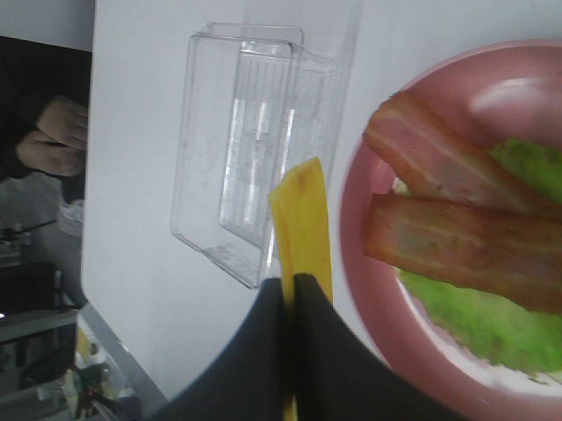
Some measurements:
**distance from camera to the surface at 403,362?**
26.9 cm

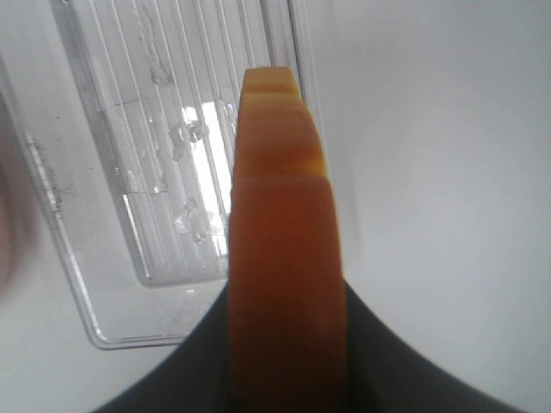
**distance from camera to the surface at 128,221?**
26.1 cm

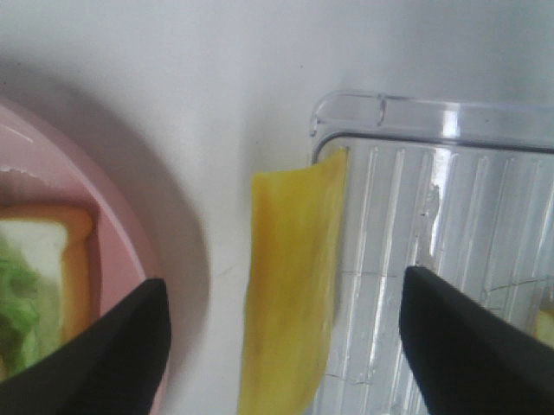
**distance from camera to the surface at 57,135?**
16.8 cm

